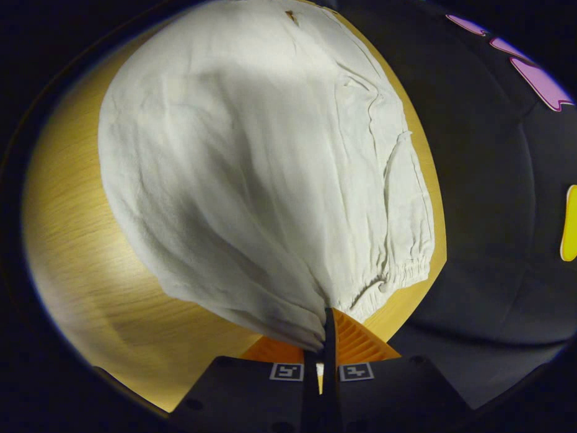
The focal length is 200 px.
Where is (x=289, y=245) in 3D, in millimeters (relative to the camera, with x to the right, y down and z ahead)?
(0, 21, 128)

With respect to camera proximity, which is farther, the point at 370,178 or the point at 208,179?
the point at 370,178

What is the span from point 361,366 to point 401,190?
0.220m

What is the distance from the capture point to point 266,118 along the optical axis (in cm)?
12.5

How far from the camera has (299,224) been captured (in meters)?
0.133

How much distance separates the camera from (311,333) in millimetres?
95

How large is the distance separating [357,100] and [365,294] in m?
0.237

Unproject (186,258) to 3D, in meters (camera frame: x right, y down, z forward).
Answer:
(-0.056, 0.025, 0.095)

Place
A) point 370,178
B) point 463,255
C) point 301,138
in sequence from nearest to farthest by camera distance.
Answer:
point 301,138 < point 370,178 < point 463,255

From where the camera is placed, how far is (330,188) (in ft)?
0.490

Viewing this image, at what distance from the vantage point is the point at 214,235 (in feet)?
0.345

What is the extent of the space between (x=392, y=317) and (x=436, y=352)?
1.065ft

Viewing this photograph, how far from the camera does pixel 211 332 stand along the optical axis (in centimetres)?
10.3

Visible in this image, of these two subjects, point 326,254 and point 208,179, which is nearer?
point 208,179

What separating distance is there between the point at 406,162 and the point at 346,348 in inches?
10.53

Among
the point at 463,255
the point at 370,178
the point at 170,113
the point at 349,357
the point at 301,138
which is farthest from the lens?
the point at 463,255

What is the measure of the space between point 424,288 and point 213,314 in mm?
350

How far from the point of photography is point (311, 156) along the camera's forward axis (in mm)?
143

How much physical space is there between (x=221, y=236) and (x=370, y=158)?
0.554 feet

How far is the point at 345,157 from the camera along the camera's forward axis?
6.41 inches

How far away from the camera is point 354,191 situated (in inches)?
6.45

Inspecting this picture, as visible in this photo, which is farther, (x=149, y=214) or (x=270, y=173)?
(x=270, y=173)

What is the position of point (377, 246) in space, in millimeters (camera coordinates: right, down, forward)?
(83, 32, 170)
